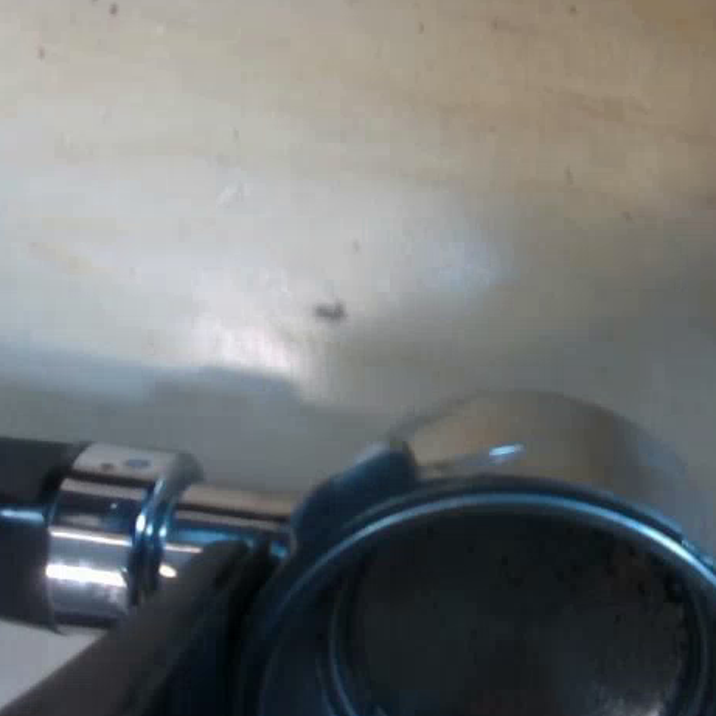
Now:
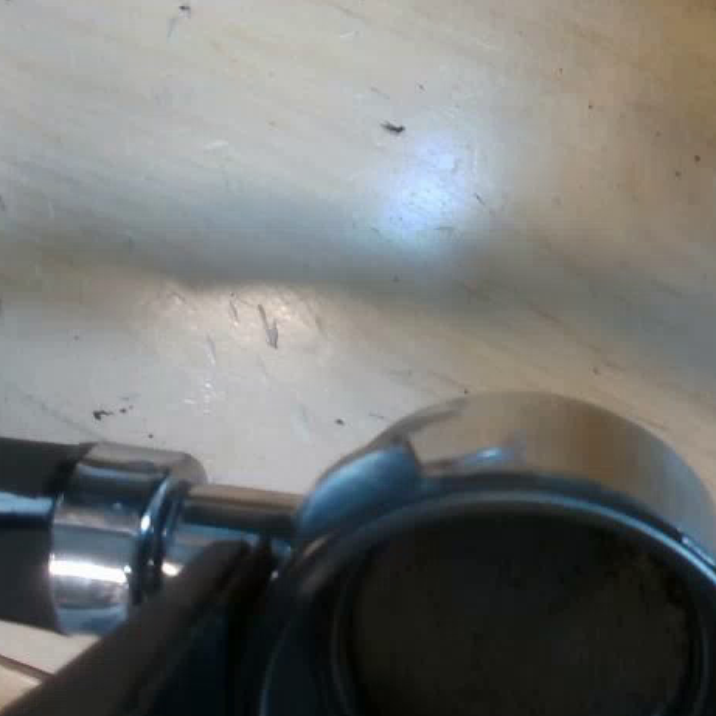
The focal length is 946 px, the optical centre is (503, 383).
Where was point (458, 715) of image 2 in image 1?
moved
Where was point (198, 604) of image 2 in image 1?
on the gripper
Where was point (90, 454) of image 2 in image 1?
moved
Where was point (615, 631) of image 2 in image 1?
moved
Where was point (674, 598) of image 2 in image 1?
moved
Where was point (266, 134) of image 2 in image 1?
[152, 347]
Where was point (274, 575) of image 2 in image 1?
on the gripper
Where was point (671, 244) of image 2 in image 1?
out of view
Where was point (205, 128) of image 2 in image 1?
[65, 355]
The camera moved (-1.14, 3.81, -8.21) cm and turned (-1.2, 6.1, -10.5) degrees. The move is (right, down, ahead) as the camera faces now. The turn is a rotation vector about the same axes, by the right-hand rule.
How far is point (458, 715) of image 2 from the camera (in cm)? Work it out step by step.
Same point in image 1: it moved, so can't triangulate
Depth by eye ~ 12.4 cm
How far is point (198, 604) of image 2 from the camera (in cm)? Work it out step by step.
Same point in image 1: it moves with the camera, so can't triangulate
Depth by eye ~ 8.8 cm
